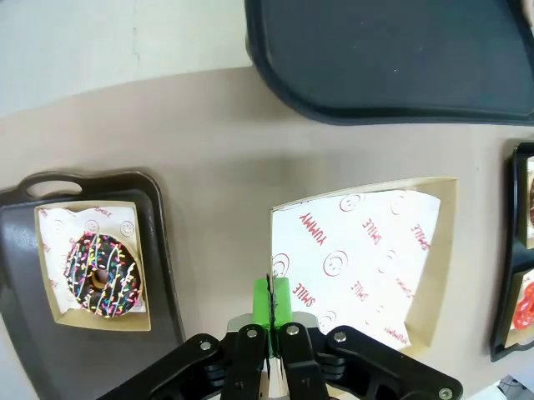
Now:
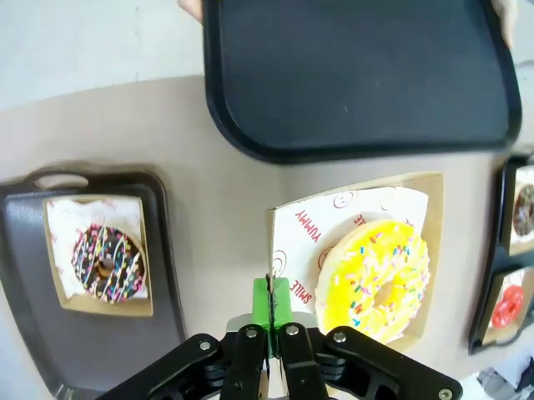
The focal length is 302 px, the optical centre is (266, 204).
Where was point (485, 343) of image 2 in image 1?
[507, 347]
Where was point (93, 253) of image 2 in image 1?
[86, 263]
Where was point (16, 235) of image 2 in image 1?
[9, 247]
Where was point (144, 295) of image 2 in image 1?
[142, 310]
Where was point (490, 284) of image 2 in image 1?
[509, 284]
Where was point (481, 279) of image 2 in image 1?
[500, 279]
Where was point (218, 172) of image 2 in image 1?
[216, 175]
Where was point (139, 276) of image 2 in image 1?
[135, 288]
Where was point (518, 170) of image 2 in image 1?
[529, 160]
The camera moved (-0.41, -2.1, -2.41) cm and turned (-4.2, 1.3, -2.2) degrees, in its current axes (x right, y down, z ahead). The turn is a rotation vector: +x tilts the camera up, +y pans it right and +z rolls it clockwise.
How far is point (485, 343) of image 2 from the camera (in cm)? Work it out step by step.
Same point in image 1: (507, 347)
Lens distortion: too large to triangulate
Depth ≈ 42.7 cm
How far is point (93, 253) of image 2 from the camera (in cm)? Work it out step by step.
Same point in image 1: (86, 263)
Lens distortion: too large to triangulate
Depth ≈ 29.6 cm
